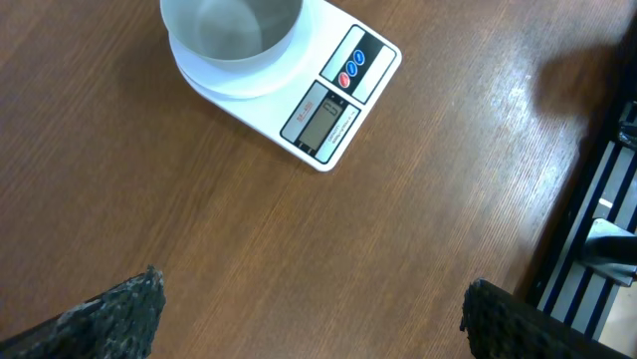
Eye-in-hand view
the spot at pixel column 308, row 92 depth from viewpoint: 0.32 meters
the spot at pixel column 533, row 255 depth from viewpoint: 0.32 meters
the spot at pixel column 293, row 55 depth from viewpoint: 0.32 meters
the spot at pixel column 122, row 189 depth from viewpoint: 0.33 meters
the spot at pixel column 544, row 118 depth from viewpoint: 0.34 meters
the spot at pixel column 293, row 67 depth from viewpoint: 0.32 meters
